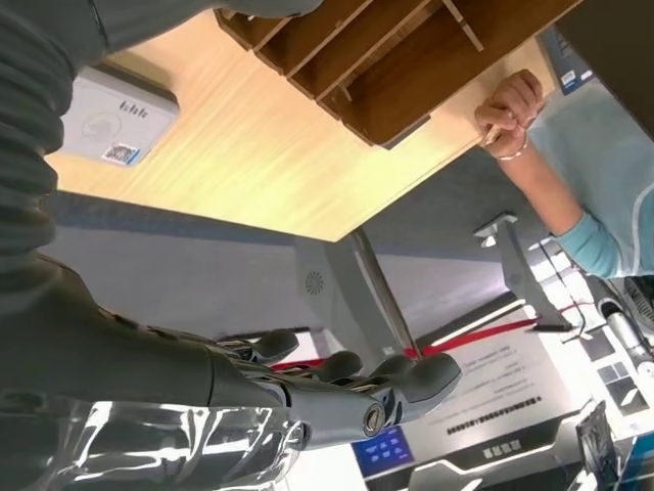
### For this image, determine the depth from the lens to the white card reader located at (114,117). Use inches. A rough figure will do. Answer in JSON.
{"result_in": 14}

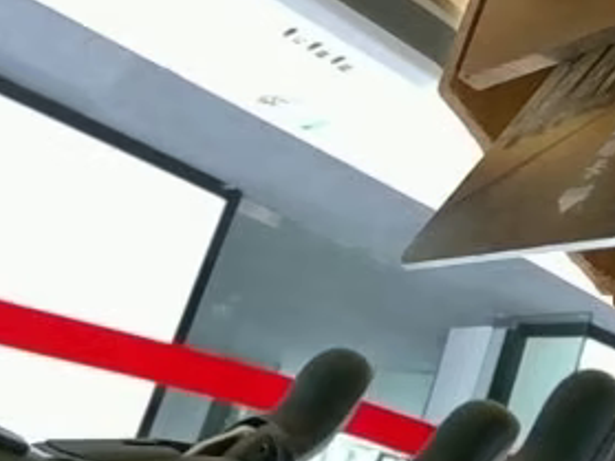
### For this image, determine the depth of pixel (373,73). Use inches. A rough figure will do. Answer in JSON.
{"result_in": 11}

